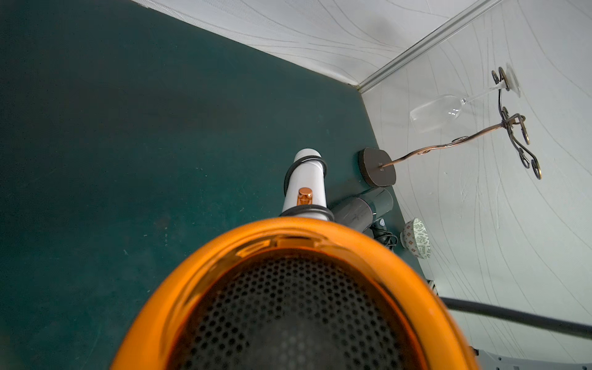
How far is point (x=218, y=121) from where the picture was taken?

33.8 cm

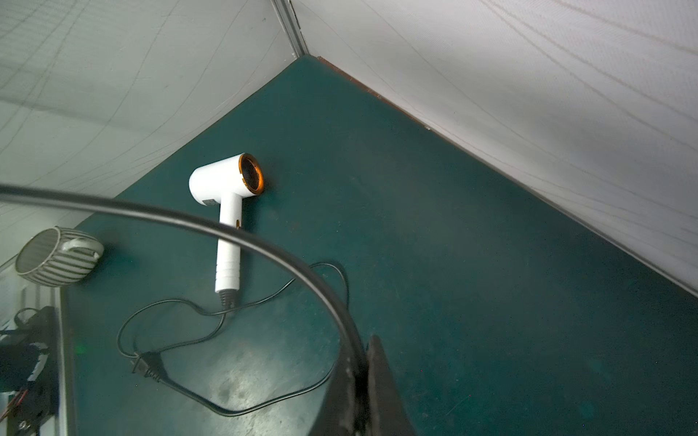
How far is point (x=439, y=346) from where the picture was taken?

31.7 cm

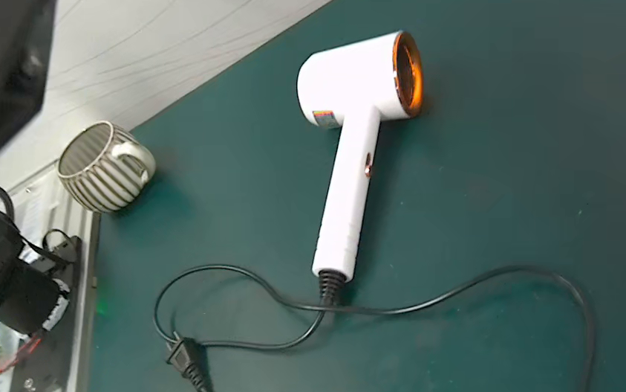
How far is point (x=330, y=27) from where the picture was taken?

71.5 cm

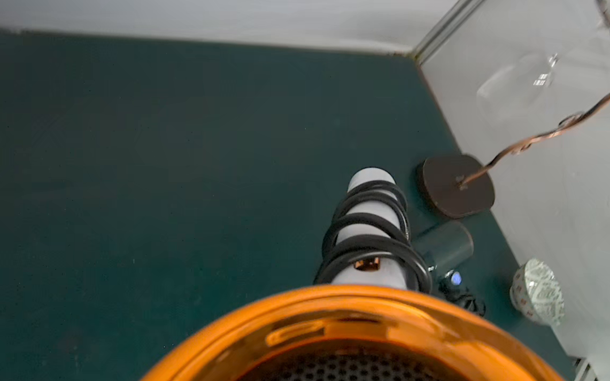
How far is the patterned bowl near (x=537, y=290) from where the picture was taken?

59.4 cm

